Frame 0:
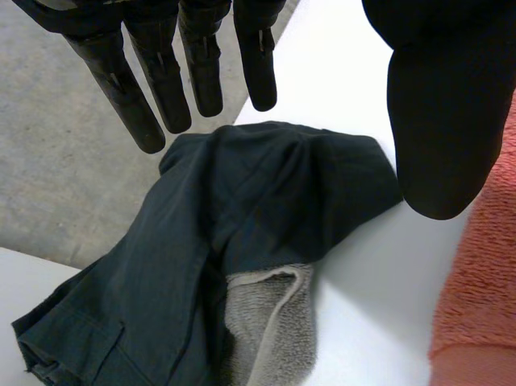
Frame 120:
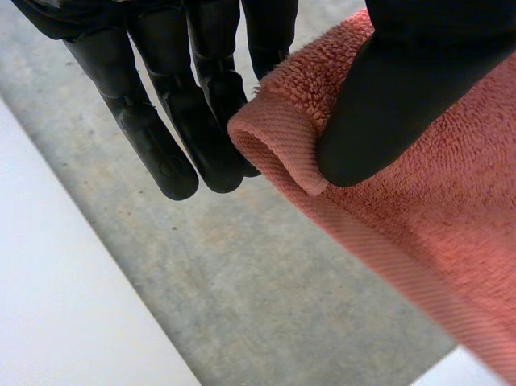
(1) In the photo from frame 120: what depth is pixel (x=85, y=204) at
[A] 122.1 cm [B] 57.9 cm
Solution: [B] 57.9 cm
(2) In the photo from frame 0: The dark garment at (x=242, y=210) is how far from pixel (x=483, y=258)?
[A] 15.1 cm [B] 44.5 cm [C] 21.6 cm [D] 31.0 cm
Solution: [A] 15.1 cm
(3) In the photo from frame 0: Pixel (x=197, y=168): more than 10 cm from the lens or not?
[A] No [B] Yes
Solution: [B] Yes
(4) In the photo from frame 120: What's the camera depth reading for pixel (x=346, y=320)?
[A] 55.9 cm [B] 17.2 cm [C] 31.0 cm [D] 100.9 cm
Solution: [A] 55.9 cm
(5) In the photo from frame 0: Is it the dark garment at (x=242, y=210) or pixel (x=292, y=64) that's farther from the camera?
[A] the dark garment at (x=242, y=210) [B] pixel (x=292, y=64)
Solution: [B] pixel (x=292, y=64)
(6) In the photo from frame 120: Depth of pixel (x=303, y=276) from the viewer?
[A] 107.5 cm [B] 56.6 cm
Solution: [B] 56.6 cm
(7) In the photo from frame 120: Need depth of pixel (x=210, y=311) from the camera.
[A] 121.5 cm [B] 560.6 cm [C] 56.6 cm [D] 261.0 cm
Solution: [C] 56.6 cm
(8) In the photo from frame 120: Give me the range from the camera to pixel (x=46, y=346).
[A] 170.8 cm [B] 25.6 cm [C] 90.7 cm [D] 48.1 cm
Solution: [D] 48.1 cm
